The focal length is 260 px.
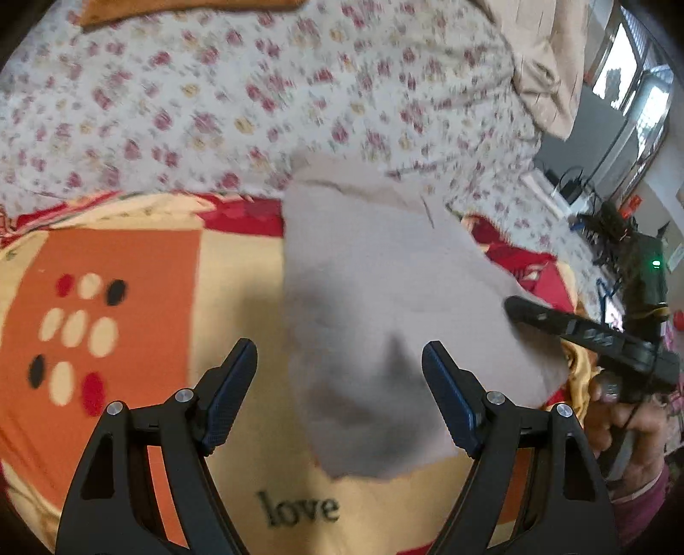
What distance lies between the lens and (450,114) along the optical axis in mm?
418

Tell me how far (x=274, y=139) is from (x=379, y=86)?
0.683ft

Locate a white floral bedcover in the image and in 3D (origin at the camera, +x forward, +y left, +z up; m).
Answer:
(257,107), at (0.295, 0.113, 0.239)

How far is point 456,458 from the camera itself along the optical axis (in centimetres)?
17.2

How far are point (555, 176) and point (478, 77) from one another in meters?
0.428

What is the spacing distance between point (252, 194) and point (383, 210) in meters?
0.193

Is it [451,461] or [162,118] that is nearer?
[451,461]

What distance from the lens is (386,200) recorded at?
28.0cm

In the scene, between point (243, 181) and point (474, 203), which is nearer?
point (243, 181)

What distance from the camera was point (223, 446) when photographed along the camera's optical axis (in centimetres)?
14.1

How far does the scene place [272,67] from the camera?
28.2 cm

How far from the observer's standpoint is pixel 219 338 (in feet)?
0.641

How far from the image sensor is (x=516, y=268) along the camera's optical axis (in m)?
0.369

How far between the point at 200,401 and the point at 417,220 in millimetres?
258

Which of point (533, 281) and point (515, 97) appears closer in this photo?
point (533, 281)

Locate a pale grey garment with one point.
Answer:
(385, 308)

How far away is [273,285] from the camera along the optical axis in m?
0.252

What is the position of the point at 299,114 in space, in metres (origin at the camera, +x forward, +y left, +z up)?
(0.321, 0.057, 0.237)

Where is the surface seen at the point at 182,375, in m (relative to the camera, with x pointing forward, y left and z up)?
(0.164, 0.118, -0.072)
